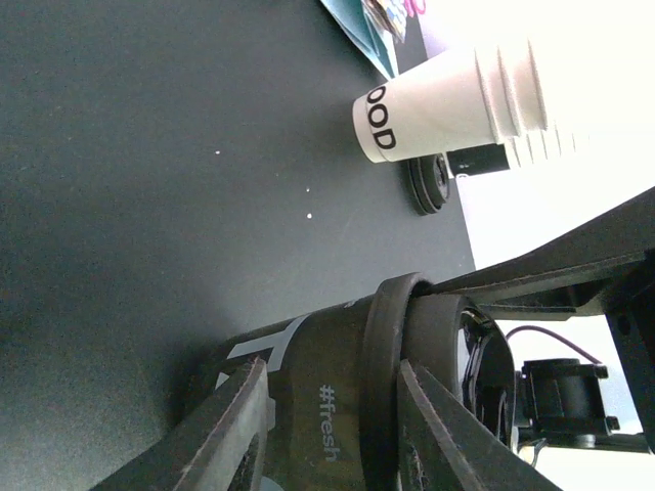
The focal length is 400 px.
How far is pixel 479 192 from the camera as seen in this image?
2.377ft

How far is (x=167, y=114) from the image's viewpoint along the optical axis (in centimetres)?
17.3

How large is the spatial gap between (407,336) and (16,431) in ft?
0.36

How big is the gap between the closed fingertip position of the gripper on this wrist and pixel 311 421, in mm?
17

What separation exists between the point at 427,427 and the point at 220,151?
0.17m

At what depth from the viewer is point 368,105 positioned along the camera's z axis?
33.7 cm

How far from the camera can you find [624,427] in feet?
1.26

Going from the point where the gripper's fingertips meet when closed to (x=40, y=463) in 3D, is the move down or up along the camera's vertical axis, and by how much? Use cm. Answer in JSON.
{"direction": "down", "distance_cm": 2.8}

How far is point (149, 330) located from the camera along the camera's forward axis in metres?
0.15

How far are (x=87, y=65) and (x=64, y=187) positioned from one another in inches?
1.91

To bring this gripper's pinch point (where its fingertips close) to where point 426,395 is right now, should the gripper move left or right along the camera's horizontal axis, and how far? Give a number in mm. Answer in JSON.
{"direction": "right", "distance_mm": 18}

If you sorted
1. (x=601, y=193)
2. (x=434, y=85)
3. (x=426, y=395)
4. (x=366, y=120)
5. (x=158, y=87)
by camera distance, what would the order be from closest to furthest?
(x=426, y=395), (x=158, y=87), (x=434, y=85), (x=366, y=120), (x=601, y=193)

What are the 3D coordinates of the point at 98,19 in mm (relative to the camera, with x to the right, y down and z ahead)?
(-88, -87, 152)

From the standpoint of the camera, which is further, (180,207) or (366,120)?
(366,120)

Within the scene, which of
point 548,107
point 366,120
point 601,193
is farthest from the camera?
point 601,193

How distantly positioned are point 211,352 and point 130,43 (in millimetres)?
131

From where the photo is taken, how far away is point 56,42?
136mm

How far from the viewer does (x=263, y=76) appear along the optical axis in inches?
9.47

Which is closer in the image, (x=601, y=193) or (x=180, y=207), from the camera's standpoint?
(x=180, y=207)

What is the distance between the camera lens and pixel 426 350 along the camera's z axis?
10.3cm

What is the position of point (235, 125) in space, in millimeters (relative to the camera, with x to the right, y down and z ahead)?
(-49, -65, 211)

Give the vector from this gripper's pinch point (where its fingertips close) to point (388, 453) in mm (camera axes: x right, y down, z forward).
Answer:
(13, 15, -3)

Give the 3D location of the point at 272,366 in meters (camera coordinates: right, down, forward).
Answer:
(-0.017, 0.036, 0.122)

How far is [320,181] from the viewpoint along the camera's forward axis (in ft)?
0.92

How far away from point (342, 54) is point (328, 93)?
0.06m

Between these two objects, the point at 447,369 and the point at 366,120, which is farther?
the point at 366,120

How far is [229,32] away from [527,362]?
44.2 centimetres
